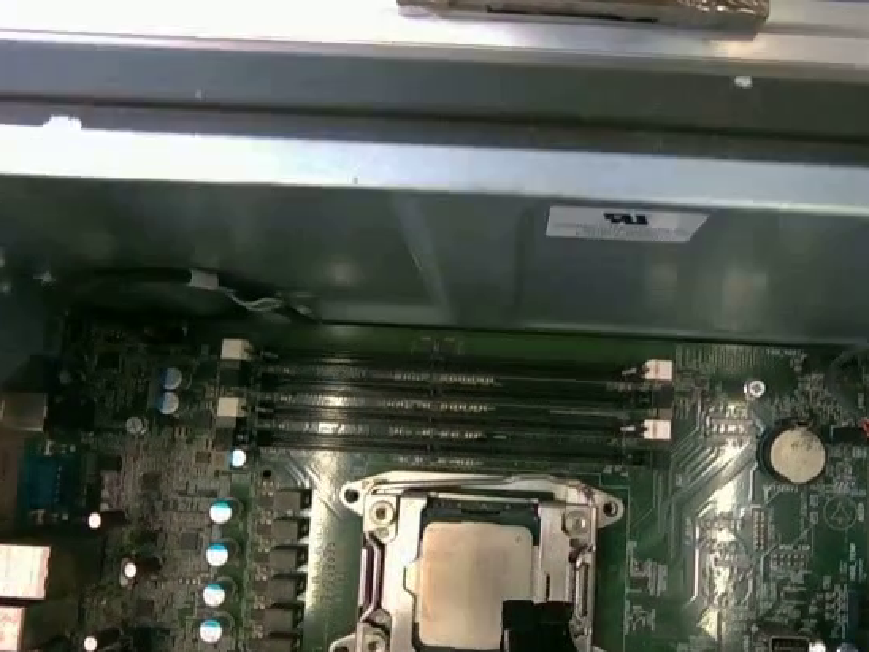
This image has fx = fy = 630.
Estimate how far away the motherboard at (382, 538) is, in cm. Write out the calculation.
Physical size ≈ 29.3 cm
Edge pixels: (24, 538), (868, 538)
Apparent size = 868 - 24 = 844 px
Distance = focal length · physical size / apparent size = 630 · 29.3 / 844 = 21.9 cm
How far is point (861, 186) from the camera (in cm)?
8.6
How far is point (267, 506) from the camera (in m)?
0.228
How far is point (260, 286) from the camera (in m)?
0.196
